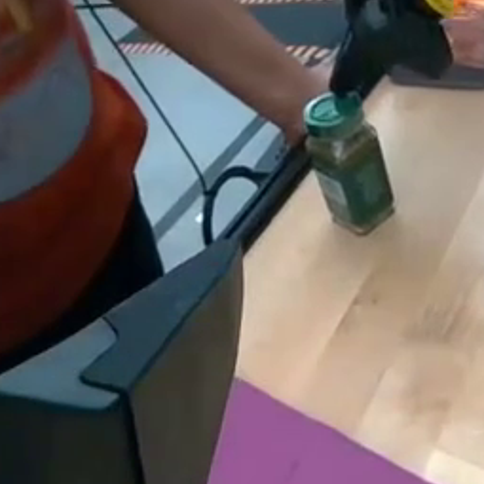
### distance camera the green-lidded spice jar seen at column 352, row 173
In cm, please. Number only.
47.8

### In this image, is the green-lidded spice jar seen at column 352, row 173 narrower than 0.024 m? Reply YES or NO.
NO

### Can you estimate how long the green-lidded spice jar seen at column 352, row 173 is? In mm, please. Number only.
118

